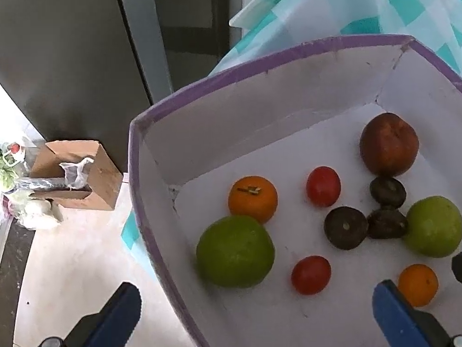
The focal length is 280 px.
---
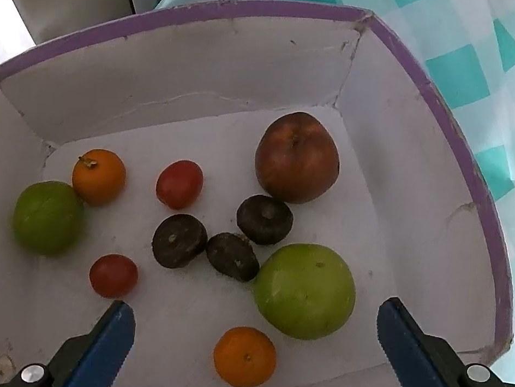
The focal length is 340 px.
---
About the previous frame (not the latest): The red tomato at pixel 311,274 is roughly 3.6 cm across.
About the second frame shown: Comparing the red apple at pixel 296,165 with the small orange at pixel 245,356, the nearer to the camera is the small orange.
